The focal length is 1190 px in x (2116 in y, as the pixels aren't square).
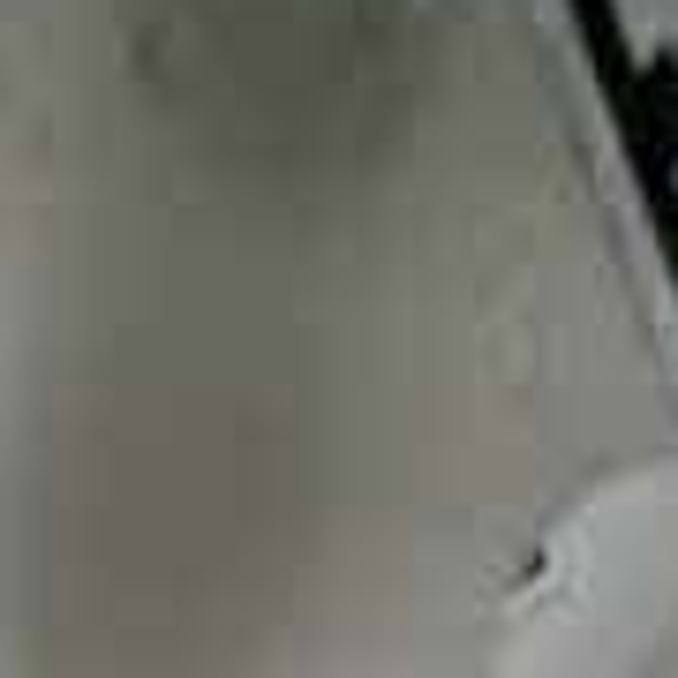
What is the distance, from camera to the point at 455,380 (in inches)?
3.36

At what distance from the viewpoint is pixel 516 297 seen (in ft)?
0.275

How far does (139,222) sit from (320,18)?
1.28 inches

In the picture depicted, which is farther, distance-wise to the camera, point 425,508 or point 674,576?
point 674,576

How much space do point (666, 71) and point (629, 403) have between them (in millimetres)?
14

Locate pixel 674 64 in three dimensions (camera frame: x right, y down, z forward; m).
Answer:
(0.023, -0.011, 0.080)

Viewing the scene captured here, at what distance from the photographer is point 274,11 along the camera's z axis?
11.0cm

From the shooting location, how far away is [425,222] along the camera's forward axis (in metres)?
0.083

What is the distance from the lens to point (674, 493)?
0.206 metres

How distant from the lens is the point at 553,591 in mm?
211

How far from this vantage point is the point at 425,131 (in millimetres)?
81

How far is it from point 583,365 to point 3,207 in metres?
0.041

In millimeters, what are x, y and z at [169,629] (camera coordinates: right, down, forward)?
(-13, 12, 90)

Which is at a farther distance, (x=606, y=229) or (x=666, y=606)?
(x=666, y=606)

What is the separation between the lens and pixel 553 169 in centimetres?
8.2

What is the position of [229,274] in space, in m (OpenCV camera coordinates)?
(-0.008, -0.003, 0.084)

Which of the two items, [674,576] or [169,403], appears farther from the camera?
[674,576]

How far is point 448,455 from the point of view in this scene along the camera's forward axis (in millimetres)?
87

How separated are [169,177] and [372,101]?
15 millimetres
